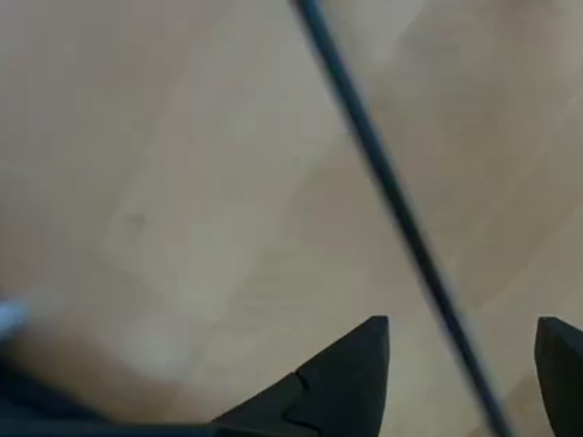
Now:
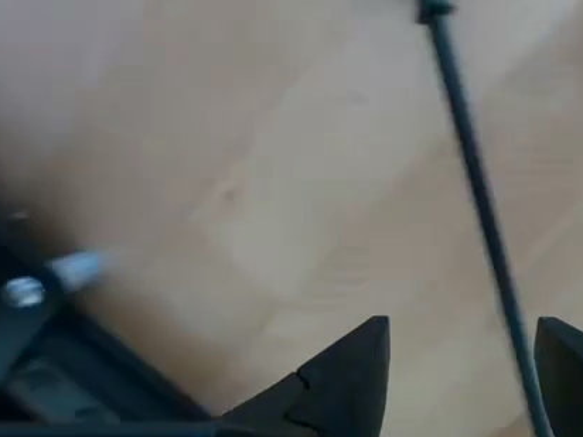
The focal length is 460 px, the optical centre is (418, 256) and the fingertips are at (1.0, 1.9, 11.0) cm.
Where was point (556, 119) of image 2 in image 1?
[471, 79]
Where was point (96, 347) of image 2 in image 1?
[29, 401]
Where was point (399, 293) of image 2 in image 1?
[333, 303]
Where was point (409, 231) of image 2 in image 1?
[329, 235]
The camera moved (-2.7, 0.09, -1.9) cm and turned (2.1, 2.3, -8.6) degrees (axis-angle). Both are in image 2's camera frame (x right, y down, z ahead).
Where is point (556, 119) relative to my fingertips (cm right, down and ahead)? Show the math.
In image 1: (471, 79)
Lens distortion: small
With the camera's turn undone = (471, 79) rotated by (-2.1, -2.3, 8.6) degrees = (476, 107)
Parallax in x = 476 - 556 = -80 px
Pixels from centre = 476 - 418 = 58 px
Depth = (focal length · move right - pixels from centre · move ahead) / parallax = (460 · (-2.7) - 58 · (-1.9)) / (-80) = (-1242 - (-110.2)) / (-80) = -1131.8 / (-80) = 14.1 cm
Right of the camera = (x - centre x) · depth / focal length = (556 - 418) · 14.1 / 460 = 4.2 cm
Down from the camera = (y - centre y) · depth / focal length = (119 - 256) · 14.1 / 460 = -4.2 cm
From the fingertips = (right, down, depth) - fingertips = (4.2, -4.2, 14.1) - (1.0, 1.9, 11.0) = (3.2, -6.1, 3.1) cm
Between the fingers? no
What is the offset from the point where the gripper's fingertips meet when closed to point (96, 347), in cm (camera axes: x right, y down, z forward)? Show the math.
In image 1: (29, 401)
Lens distortion: small
With the camera's turn undone = (29, 401) rotated by (-2.1, -2.3, 8.6) degrees = (-28, 361)
Parallax in x = -28 - 96 = -124 px
Pixels from centre = -28 - 418 = -446 px
Depth = (focal length · move right - pixels from centre · move ahead) / parallax = (460 · (-2.7) - (-446) · (-1.9)) / (-124) = (-1242 - 847.4) / (-124) = -2089.4 / (-124) = 16.9 cm
Right of the camera ≈ -12.0 cm
Down from the camera ≈ 3.4 cm
From the fingertips = (right, down, depth) - fingertips = (-12.0, 3.4, 16.9) - (1.0, 1.9, 11.0) = (-13.0, 1.5, 5.9) cm
Between the fingers? no
